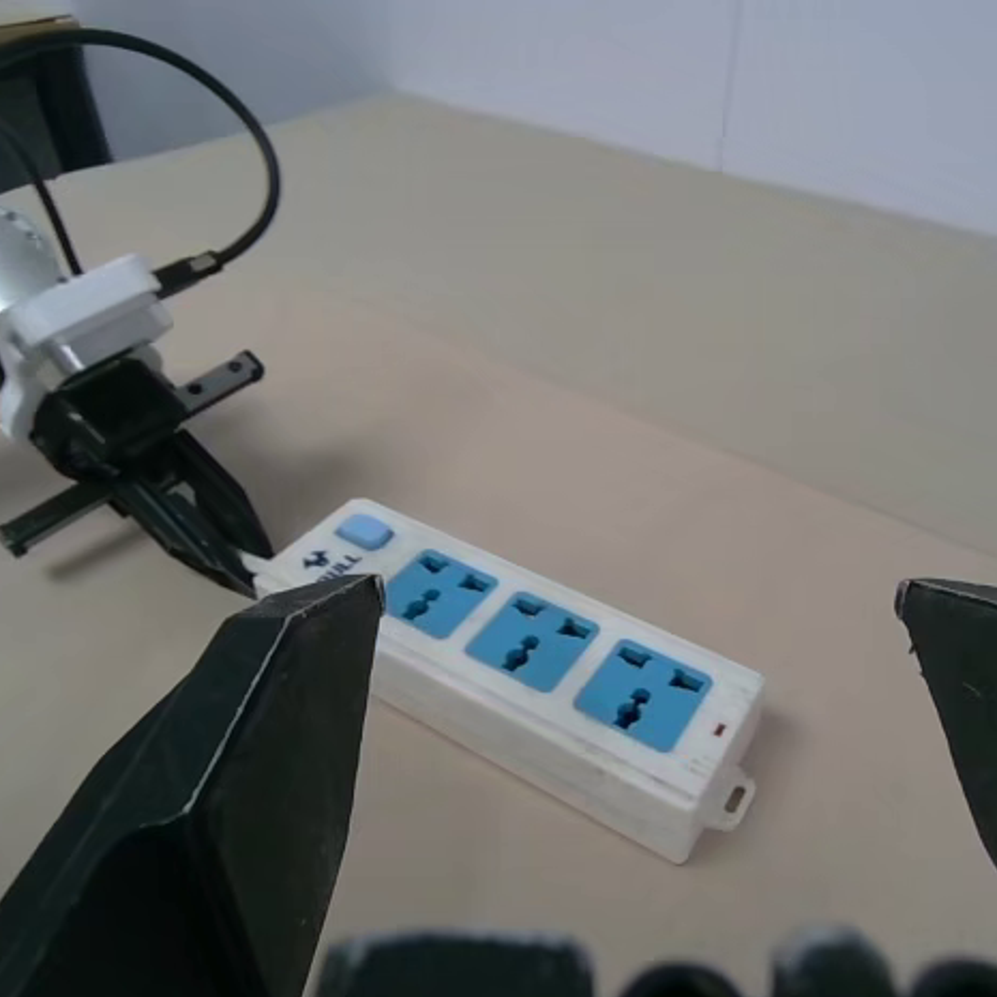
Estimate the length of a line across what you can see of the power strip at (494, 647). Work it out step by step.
True size ≈ 18.5 cm
Endpoints: (298, 540), (753, 788)
Apparent size = sqrt((753 - 298)^2 + (788 - 540)^2) = 518 px
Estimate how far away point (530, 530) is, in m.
0.37
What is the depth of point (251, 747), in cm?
6.4
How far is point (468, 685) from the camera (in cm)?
26.5
